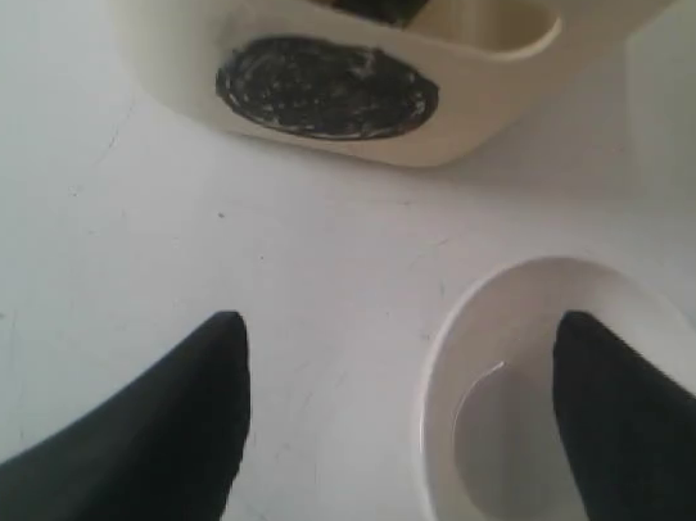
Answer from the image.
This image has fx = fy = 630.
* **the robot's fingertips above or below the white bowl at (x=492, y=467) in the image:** above
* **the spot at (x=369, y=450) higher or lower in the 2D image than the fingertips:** lower
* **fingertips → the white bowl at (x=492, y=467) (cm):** 13.6
